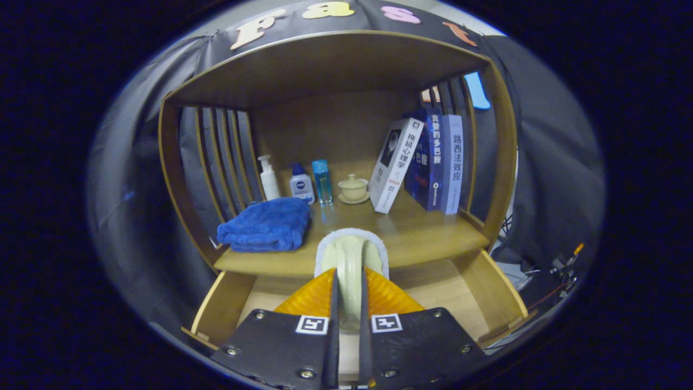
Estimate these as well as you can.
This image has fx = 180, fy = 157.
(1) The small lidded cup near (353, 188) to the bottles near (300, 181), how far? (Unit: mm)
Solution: 147
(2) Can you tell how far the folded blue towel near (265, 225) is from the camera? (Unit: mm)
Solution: 289
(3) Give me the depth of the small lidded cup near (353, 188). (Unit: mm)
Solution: 441
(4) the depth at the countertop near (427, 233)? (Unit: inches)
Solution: 12.5
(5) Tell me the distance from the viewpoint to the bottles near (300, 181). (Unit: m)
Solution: 0.468
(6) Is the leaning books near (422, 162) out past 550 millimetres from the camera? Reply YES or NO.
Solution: NO
